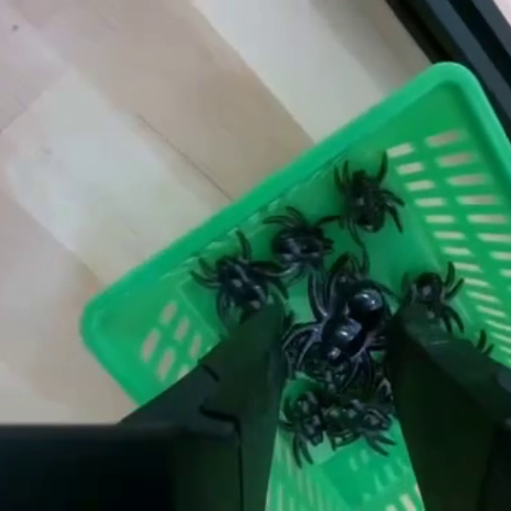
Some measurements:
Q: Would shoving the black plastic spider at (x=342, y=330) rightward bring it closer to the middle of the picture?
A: No.
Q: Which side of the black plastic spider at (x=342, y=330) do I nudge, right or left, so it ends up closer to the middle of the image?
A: Right.
